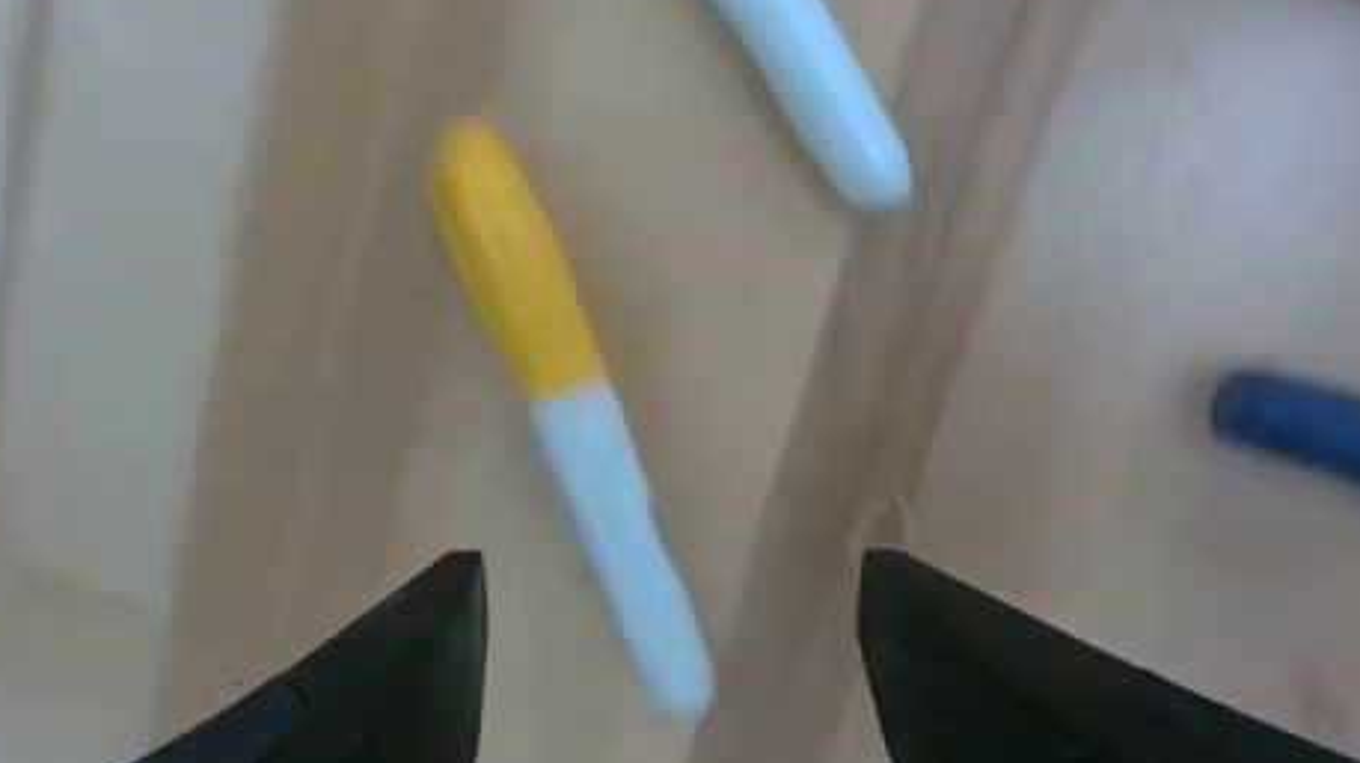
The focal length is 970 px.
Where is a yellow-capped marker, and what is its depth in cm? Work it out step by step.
Position in the image: (500, 238)
Endpoints: (451, 132), (710, 700)
Size in pixels = √((710 − 451)² + (700 − 132)²) = 624 px
Actual size ≈ 8.6 cm
Distance = focal length × actual size ÷ size in pixels = 970 × 8.6 ÷ 624 = 13.4 cm
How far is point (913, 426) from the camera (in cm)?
12.4
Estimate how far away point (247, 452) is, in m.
0.145
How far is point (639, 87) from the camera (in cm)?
12.5
